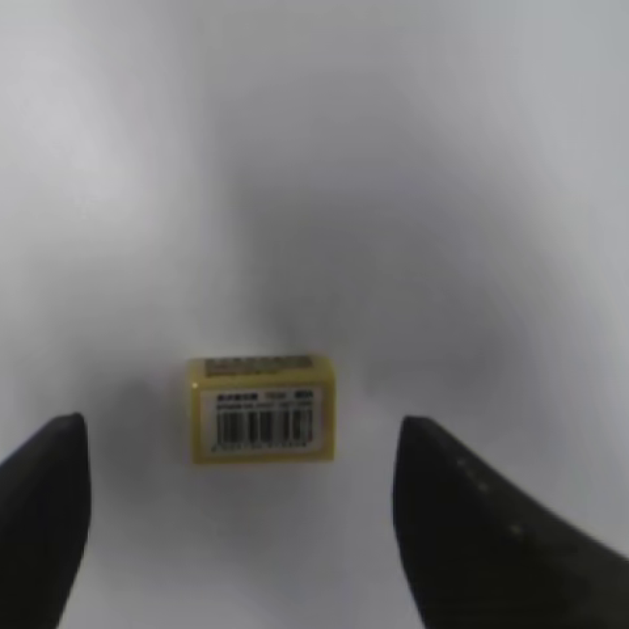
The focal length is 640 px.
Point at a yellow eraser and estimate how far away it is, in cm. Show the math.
Pixel: (260, 409)
Endpoints: (190, 411), (335, 407)
Span in the image = √((335 − 190)² + (411 − 407)²) = 145 px
True span ≈ 3.1 cm
Depth = focal length × true span ÷ span in the image = 640 × 3.1 ÷ 145 = 13.7 cm
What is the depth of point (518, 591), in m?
0.073
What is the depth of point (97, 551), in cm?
15.9
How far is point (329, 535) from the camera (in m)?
0.161
